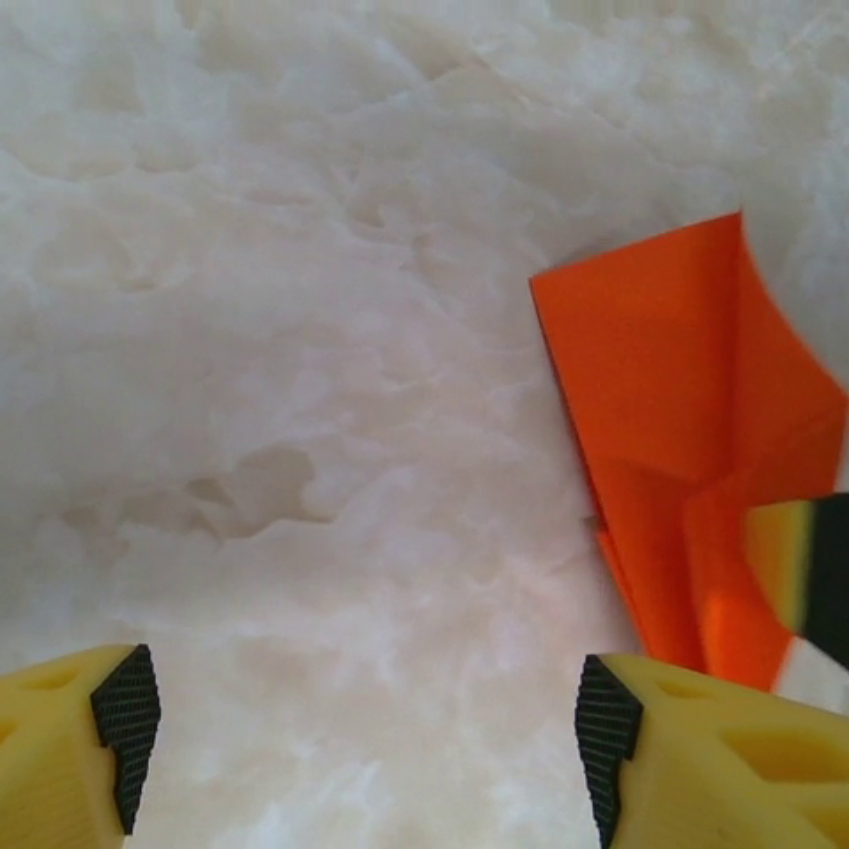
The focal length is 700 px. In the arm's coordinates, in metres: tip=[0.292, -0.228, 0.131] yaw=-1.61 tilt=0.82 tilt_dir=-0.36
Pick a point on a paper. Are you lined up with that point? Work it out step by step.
Paper: at (685, 443)
Where the gripper would land if it went straight down: (233, 665)
Offset right in the image ≈ 0.162 m
Offset up in the image ≈ 0.080 m
Image right, in the arm's axes = (cos(yaw), sin(yaw)) = (cos(-1.61), sin(-1.61)) = (-0.039, -0.999)
Image up, in the arm's axes = (-sin(yaw), cos(yaw)) = (0.999, -0.039)
Move = offset right × image right + offset up × image up = 0.162 × (-0.039, -0.999) + 0.080 × (0.999, -0.039) = (0.074, -0.165) m
New position = tip + move = (0.292, -0.228) + (0.074, -0.165) = (0.366, -0.393) m
Distance to move = √(0.074² + (-0.165)²) = 0.181 m
Lined up (within 0.02 m)? 0.181 ≥ 0.02, so no
